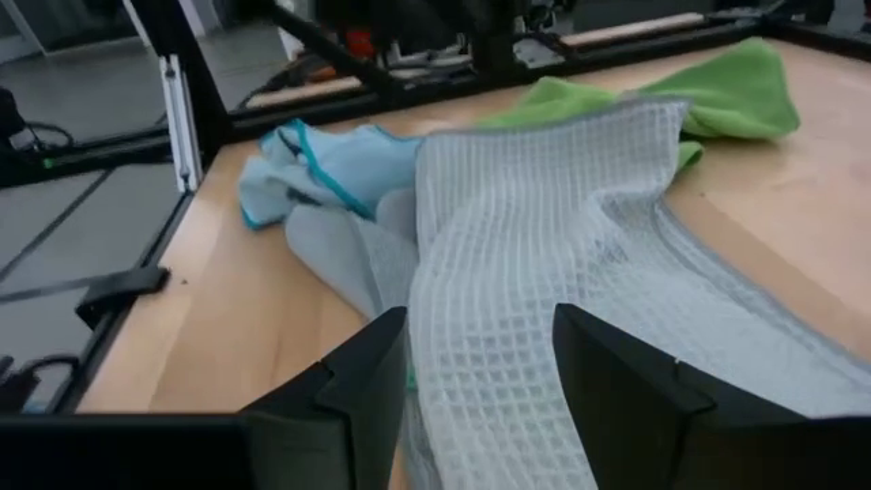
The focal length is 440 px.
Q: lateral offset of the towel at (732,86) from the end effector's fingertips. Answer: 237 millimeters right.
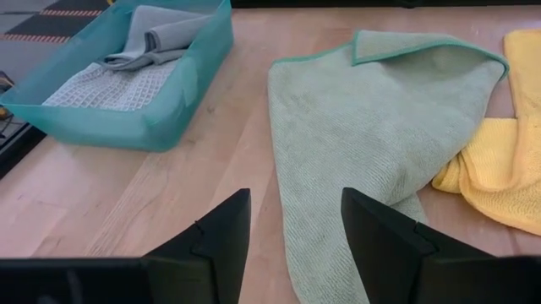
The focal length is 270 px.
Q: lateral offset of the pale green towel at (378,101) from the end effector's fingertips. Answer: 90 millimeters right.
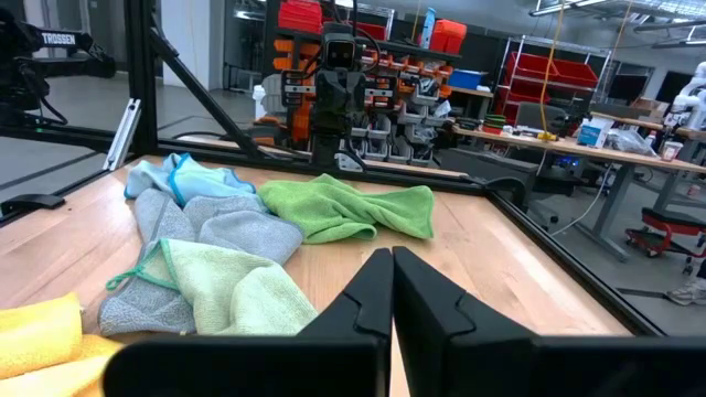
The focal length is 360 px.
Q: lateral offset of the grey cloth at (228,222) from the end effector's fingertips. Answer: 163 millimeters left.
